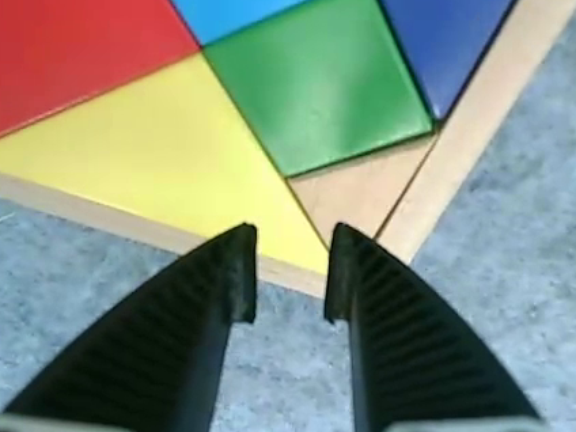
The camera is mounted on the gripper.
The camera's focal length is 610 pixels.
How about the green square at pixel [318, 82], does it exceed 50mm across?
no
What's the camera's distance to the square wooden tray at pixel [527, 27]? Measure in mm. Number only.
113
